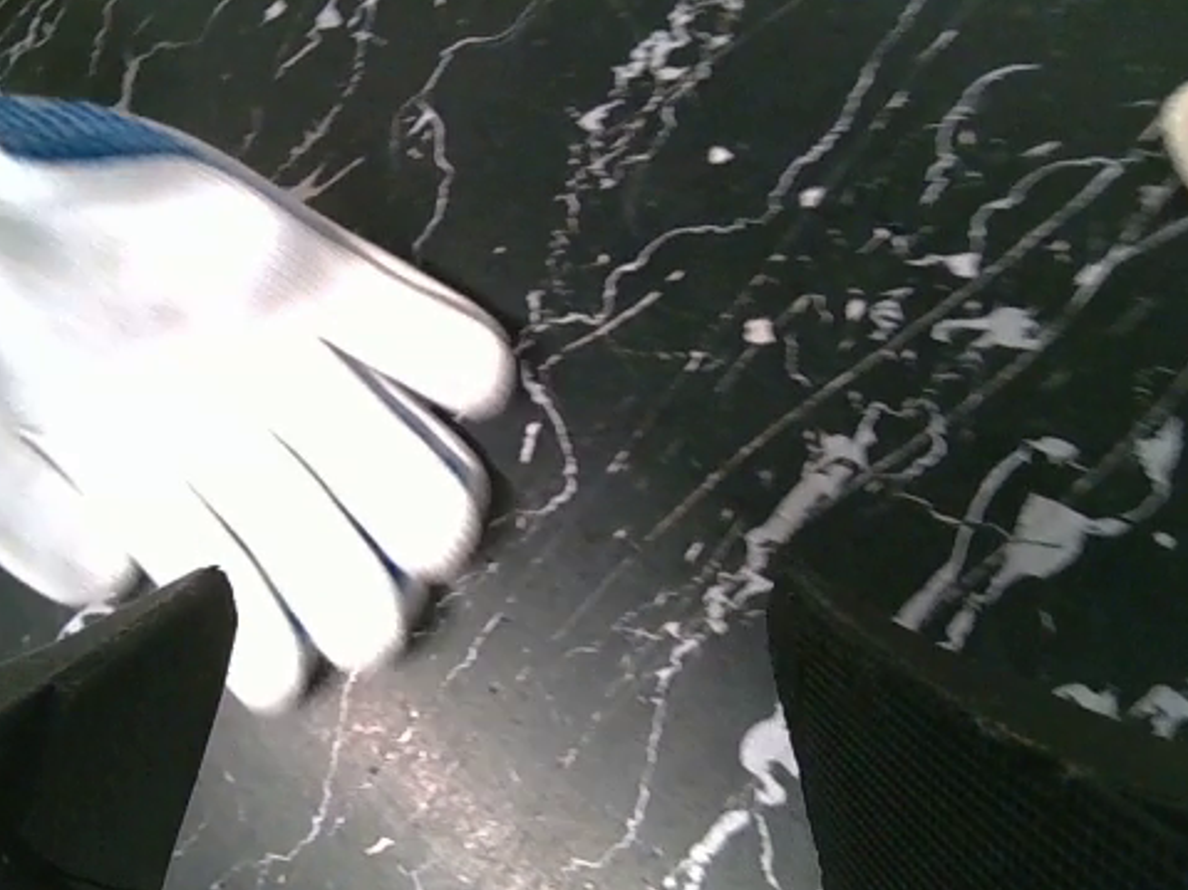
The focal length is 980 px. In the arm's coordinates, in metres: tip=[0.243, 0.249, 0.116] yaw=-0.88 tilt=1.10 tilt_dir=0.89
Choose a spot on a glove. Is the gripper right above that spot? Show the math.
Glove: at (150, 368)
Spot straight below the gripper: (648, 619)
Gap right in the picture: about -0.117 m
Gap up in the picture: about 0.063 m
Picture right, in the arm's axes = (cos(yaw), sin(yaw)) = (cos(-0.88), sin(-0.88)) = (0.637, -0.771)
Picture up, in the arm's axes = (-sin(yaw), cos(yaw)) = (0.771, 0.637)
Move = gap right * picture right + gap up * picture up = -0.117 * (0.637, -0.771) + 0.063 * (0.771, 0.637) = (-0.026, 0.130) m
New position = tip + move = (0.243, 0.249) + (-0.026, 0.130) = (0.217, 0.379) m
Length of the move = sqrt((-0.026)^2 + 0.130^2) = 0.133 m
Lined up (within 0.02 m)? 0.133 >= 0.02, so no
